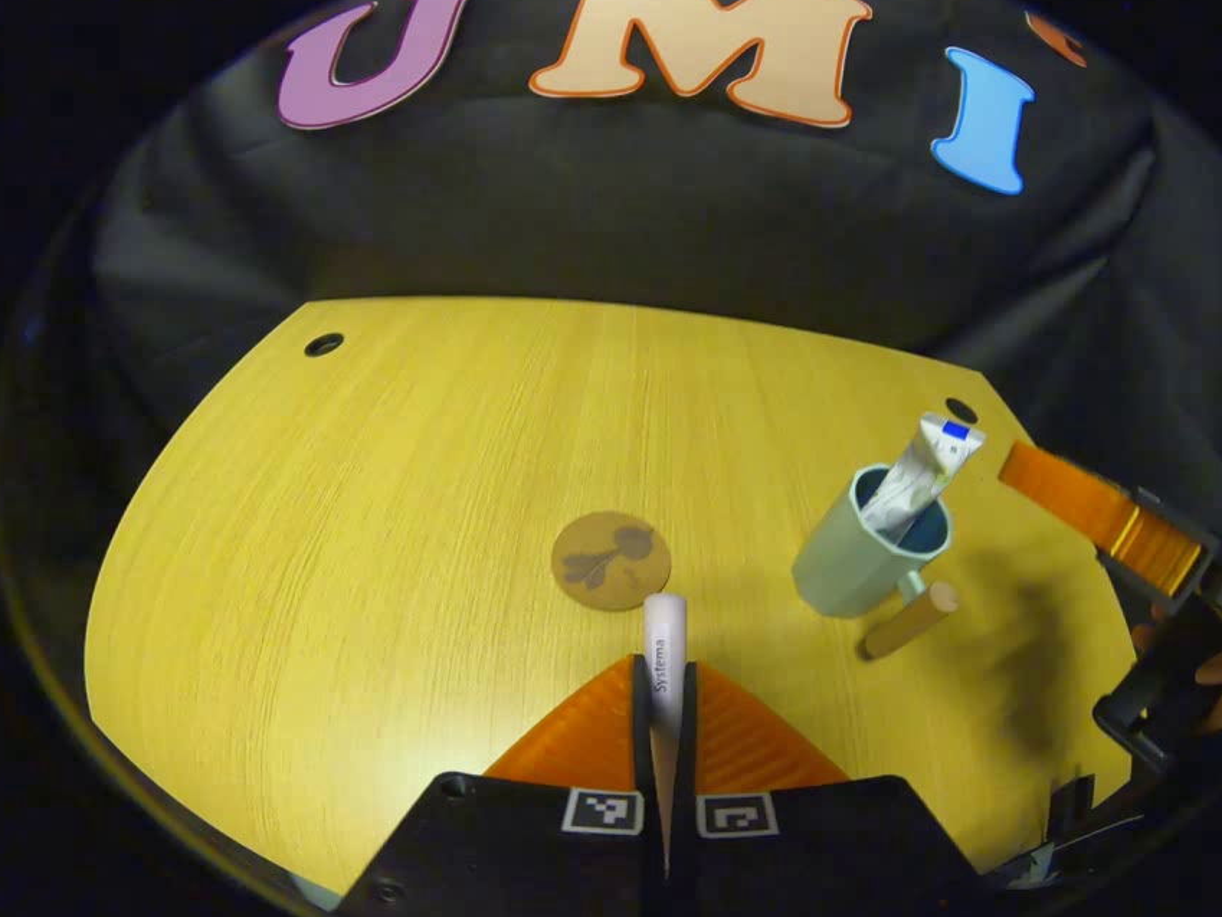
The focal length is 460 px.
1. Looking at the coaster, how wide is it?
8.4 centimeters
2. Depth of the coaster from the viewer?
32.0 centimeters
